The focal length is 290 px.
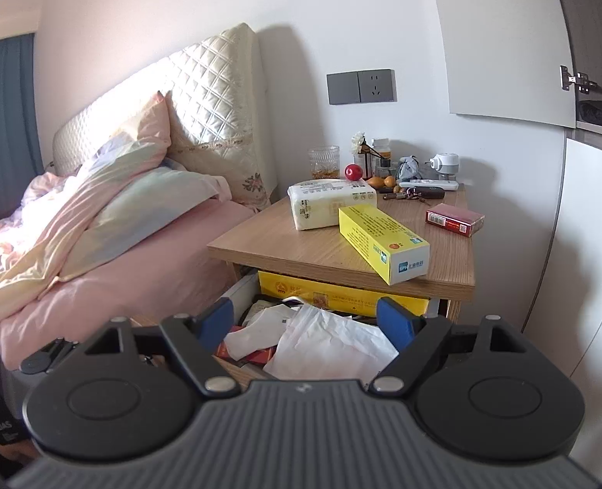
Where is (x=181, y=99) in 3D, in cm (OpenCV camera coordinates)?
(-36.6, -43.5, 73.9)

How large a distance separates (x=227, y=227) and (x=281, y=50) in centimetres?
52.7

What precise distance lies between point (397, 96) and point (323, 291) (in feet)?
1.722

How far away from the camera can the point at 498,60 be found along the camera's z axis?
1.453 ft

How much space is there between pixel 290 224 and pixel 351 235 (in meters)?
0.138

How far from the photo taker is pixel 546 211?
0.559 m

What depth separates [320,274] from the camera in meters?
0.376

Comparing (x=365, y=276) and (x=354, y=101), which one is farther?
(x=354, y=101)

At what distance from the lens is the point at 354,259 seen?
371 mm

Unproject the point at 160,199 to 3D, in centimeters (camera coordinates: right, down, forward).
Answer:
(-30.4, -9.5, 56.5)

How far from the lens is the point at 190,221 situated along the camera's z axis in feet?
2.070

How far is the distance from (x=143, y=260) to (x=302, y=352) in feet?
1.153

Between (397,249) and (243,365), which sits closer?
(397,249)

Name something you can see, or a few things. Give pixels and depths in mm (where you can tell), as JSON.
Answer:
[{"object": "glass", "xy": [323, 167]}, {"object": "red ball", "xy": [352, 172], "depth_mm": 482}, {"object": "tissue pack", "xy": [332, 202], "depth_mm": 450}, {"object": "red cigarette pack", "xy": [453, 220], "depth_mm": 393}, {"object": "long yellow carton", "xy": [382, 241], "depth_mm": 318}]

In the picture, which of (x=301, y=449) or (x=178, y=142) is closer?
(x=301, y=449)

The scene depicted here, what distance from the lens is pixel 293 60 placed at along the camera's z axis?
0.690 m

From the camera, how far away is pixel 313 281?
44.4 cm

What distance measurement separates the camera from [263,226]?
512 mm
